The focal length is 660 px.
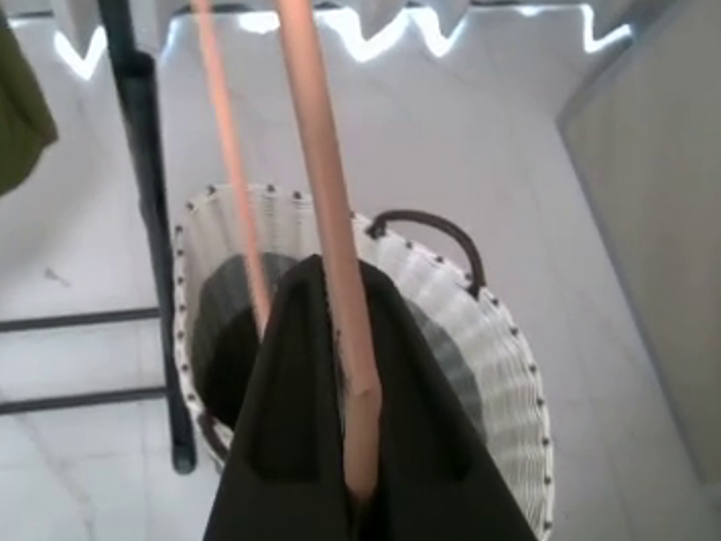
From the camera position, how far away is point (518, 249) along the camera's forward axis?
4.472 ft

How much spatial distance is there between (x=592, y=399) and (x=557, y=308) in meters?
0.183

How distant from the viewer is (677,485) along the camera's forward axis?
1.231m

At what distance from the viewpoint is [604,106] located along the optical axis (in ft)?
4.565

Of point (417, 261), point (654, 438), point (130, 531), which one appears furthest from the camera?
point (654, 438)

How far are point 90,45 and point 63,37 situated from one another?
0.055m

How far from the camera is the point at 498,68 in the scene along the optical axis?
5.061 ft

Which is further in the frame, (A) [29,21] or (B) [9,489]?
(A) [29,21]

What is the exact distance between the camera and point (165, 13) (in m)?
1.291

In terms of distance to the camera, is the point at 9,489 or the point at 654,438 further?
the point at 654,438

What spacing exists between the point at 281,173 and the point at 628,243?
0.692 m

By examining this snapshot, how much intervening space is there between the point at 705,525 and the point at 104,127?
1342 millimetres

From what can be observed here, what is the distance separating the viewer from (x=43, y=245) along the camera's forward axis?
1146 mm

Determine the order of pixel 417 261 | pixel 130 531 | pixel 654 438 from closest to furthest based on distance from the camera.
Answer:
pixel 417 261
pixel 130 531
pixel 654 438

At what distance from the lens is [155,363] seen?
1.110 metres

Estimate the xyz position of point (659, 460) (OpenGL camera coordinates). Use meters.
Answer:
(0.530, -0.343, -1.240)

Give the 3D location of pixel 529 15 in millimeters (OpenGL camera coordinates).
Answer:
(386, 599, -1621)

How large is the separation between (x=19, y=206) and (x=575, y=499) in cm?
114.0

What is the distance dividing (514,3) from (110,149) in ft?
3.263

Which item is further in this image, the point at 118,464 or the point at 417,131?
the point at 417,131

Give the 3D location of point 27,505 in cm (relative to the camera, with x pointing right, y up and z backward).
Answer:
(-53.5, -37.6, -97.3)

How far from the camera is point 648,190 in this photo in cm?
129.5

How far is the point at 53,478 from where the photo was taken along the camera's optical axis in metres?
0.998
